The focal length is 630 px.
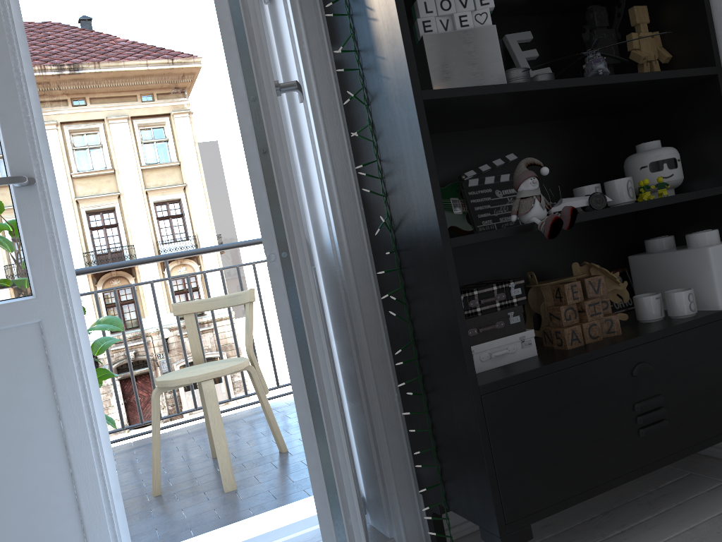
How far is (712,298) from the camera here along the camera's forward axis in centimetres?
158

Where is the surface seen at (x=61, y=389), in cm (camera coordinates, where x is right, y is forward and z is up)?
(-69, 143, -26)

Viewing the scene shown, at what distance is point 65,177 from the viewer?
2177 centimetres

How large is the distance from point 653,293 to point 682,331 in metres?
0.16

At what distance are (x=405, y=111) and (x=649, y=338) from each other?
0.77m

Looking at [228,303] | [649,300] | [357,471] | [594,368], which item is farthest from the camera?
[228,303]

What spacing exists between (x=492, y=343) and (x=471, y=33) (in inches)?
26.8

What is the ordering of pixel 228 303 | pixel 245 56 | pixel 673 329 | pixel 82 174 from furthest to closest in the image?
pixel 82 174, pixel 228 303, pixel 673 329, pixel 245 56

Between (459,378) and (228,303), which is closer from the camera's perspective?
(459,378)

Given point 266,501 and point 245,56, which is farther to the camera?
point 266,501

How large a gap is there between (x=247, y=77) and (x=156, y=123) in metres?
23.9

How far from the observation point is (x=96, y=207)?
72.7 ft

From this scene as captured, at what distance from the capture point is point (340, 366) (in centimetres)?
168

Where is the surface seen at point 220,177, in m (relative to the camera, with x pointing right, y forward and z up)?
(-9.97, 44.33, 6.99)

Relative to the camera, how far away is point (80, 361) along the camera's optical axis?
146 cm

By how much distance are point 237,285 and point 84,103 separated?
2311cm

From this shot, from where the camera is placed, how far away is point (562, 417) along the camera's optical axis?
1.34 m

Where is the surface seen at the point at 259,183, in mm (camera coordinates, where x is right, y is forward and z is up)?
(-178, 1102, 163)

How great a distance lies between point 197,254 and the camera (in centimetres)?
361

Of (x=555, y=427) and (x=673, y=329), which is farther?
(x=673, y=329)

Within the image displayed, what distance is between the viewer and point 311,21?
1.56m

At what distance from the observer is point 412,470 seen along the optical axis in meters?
1.59

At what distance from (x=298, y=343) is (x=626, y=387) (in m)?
0.79
